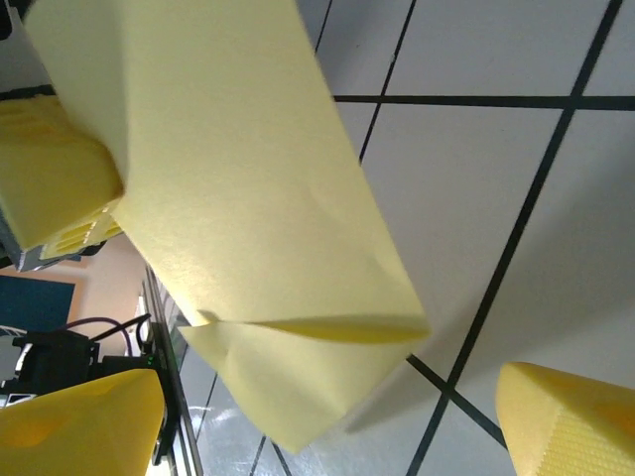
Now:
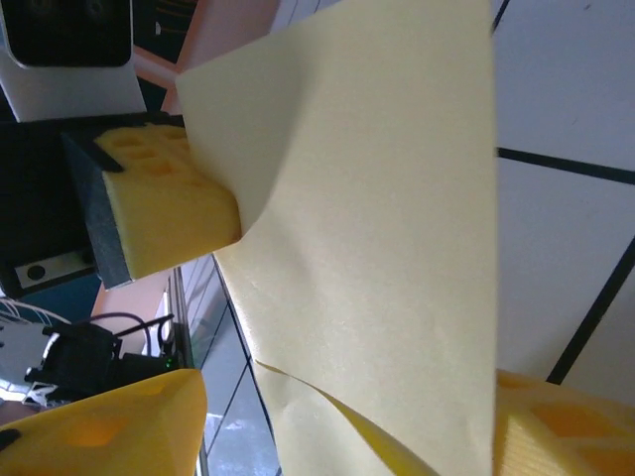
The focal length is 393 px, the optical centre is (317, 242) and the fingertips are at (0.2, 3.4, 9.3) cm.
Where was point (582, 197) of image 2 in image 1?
[501, 126]
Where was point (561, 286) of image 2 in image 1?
[490, 206]
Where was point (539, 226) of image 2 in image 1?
[465, 158]
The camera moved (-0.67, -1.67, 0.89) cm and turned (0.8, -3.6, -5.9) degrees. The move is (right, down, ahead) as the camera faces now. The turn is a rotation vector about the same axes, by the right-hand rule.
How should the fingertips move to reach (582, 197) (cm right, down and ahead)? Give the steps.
Same point in image 1: (501, 126)
Lens distortion: small
Corrected for the turn = (501, 126) rotated by (-0.8, 3.6, 5.9) degrees = (542, 150)
Disparity in y = 150 − 197 = -47 px
Pixels from centre = 150 − 242 = -92 px
Depth = (focal length × move down − pixels from centre × move ahead) / disparity = (393 × (-1.67) − (-92) × 0.89) / (-47) = (-656.31 − (-81.88)) / (-47) = -574.43 / (-47) = 12.2 cm
Right of the camera ≈ 8.4 cm
Down from the camera ≈ -1.4 cm
Offset = (right, down, depth) − fingertips = (8.4, -1.4, 12.2) − (0.2, 3.4, 9.3) = (8.2, -4.8, 2.9) cm
Would the fingertips close on that exact spot? no
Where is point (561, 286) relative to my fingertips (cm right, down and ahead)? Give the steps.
Same point in image 1: (490, 206)
Lens distortion: small
Corrected for the turn = (490, 206) rotated by (-0.8, 3.6, 5.9) degrees = (523, 230)
Disparity in y = 230 − 286 = -56 px
Pixels from centre = 230 − 242 = -12 px
Depth = (focal length × move down − pixels from centre × move ahead) / disparity = (393 × (-1.67) − (-12) × 0.89) / (-56) = (-656.31 − (-10.68)) / (-56) = -645.63 / (-56) = 11.5 cm
Right of the camera = (x − centre x) × depth / focal length = (561 − 317) × 11.5 / 393 = 7.1 cm
Down from the camera = (y − centre y) × depth / focal length = (286 − 242) × 11.5 / 393 = 1.3 cm
Offset = (right, down, depth) − fingertips = (7.1, 1.3, 11.5) − (0.2, 3.4, 9.3) = (6.9, -2.1, 2.2) cm
Would the fingertips close on that exact spot? no
